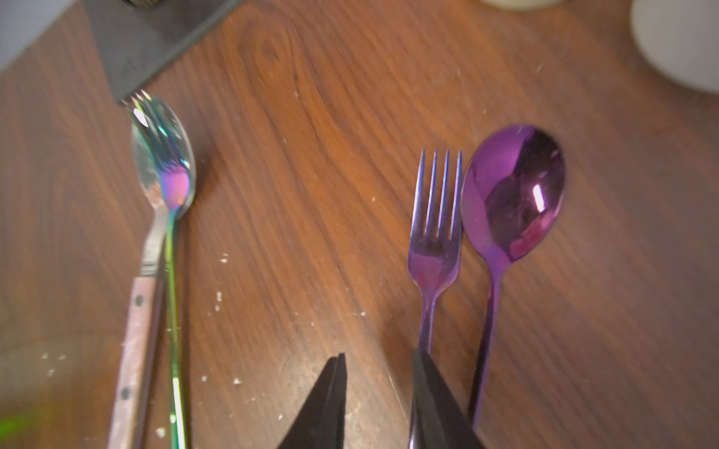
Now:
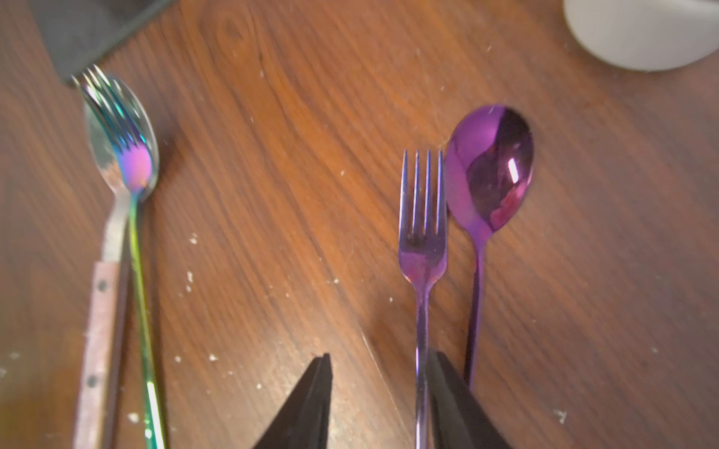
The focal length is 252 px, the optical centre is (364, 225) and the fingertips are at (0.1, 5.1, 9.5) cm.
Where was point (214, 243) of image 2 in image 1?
[243, 265]
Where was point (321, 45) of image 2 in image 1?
[356, 66]
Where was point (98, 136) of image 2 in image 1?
[143, 154]
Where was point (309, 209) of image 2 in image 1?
[338, 236]
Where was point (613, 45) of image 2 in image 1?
[688, 62]
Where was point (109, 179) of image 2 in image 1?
[150, 196]
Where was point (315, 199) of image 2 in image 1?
[344, 226]
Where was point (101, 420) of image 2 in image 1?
[132, 431]
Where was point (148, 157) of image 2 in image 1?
[186, 176]
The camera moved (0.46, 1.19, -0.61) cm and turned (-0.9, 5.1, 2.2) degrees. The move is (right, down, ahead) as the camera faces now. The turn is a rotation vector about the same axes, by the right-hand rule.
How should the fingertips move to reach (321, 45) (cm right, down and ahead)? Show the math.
In image 1: (356, 66)
Lens distortion: small, but non-square pixels can throw off triangulation
Depth ≈ 14.8 cm
Right of the camera ≈ -2.6 cm
Down from the camera ≈ -9.9 cm
Offset = (right, down, depth) − fingertips = (-2.6, -9.9, 14.8) − (0.1, 5.1, 9.5) = (-2.7, -15.0, 5.3) cm
Would the fingertips close on that exact spot? no
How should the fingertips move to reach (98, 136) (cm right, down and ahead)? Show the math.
In image 1: (143, 154)
Lens distortion: small
With the camera's turn undone = (143, 154) rotated by (0.9, -5.1, -2.2) degrees = (96, 153)
Parallax in y = 153 − 136 = 17 px
Pixels from centre = 153 − 225 = -72 px
Depth = (focal length × move down − pixels from centre × move ahead) / parallax = (252 × 1.19 − (-72) × (-0.61)) / 17 = (299.88 − 43.92) / 17 = 255.96 / 17 = 15.1 cm
Right of the camera ≈ -16.0 cm
Down from the camera ≈ -5.0 cm
Offset = (right, down, depth) − fingertips = (-16.0, -5.0, 15.1) − (0.1, 5.1, 9.5) = (-16.1, -10.1, 5.6) cm
Would the fingertips close on that exact spot? no
